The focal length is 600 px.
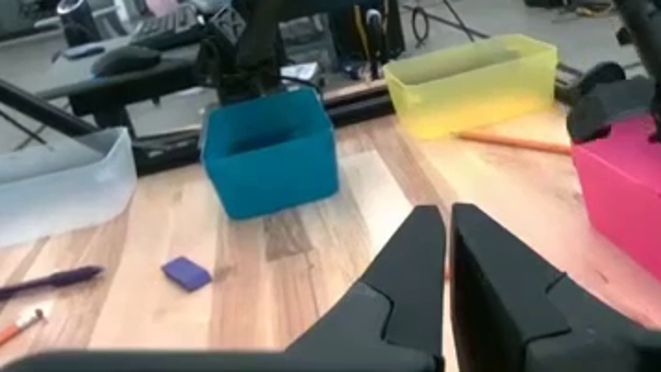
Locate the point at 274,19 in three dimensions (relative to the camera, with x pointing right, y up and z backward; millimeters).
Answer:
(-61, 188, -676)

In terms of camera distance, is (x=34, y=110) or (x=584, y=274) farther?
(x=34, y=110)

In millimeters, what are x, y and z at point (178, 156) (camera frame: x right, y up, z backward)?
(-183, 38, -758)

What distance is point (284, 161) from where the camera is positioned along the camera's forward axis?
0.560 m

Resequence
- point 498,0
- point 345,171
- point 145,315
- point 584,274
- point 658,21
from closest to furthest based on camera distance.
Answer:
point 658,21
point 584,274
point 145,315
point 345,171
point 498,0

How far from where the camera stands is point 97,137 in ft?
2.392

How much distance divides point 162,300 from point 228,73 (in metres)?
0.316

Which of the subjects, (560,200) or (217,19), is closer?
(560,200)

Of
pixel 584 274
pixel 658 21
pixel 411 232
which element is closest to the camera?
pixel 411 232

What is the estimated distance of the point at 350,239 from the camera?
0.502 metres

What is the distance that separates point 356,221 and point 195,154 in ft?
1.001

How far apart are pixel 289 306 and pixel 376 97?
0.430m

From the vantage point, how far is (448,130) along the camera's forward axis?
66.2cm

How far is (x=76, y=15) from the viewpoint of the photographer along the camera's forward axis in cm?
288.2

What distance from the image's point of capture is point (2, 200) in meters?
0.626

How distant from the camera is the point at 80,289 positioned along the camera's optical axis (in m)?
0.532

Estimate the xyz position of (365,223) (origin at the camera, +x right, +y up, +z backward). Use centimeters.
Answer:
(3.2, -3.1, -52.3)

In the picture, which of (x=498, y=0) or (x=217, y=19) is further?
(x=498, y=0)

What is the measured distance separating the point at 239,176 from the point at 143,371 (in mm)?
527

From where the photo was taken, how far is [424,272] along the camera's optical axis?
7.7 centimetres

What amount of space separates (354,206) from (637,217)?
25.8 cm

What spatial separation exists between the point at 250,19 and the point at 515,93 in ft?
1.002

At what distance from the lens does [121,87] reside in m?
1.071
